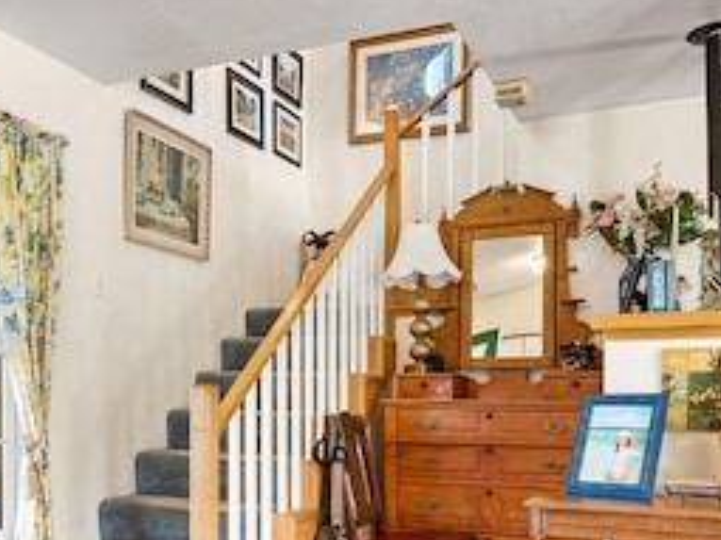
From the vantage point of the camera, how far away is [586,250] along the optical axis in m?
4.60

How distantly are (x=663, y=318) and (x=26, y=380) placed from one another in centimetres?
230

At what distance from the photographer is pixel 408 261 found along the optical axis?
4.23 metres

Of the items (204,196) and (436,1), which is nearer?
(436,1)

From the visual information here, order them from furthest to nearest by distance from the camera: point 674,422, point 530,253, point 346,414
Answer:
point 530,253 → point 346,414 → point 674,422

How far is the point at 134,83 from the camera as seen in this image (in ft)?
13.5

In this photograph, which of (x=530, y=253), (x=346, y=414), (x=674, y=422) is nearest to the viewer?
(x=674, y=422)

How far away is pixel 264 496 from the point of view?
319 centimetres

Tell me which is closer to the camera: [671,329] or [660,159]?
[671,329]

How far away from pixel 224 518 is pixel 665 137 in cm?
304

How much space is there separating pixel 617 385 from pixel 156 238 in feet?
7.68

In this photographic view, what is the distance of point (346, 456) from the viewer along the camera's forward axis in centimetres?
357

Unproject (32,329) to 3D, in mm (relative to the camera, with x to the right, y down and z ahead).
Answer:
(-1282, 233, 3144)

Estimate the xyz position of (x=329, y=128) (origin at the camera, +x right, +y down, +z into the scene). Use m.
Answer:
(-0.23, -0.91, 5.79)

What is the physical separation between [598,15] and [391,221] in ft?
5.10

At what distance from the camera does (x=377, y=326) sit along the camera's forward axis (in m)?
4.45

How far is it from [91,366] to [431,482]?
169 cm

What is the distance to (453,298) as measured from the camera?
4.69m

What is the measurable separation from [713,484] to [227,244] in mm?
3088

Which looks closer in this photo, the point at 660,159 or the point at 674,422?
the point at 674,422

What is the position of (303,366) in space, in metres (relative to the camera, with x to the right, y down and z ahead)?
(-0.26, 0.43, 3.66)

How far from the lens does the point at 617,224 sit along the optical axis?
10.5ft

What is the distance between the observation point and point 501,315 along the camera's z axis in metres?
4.56
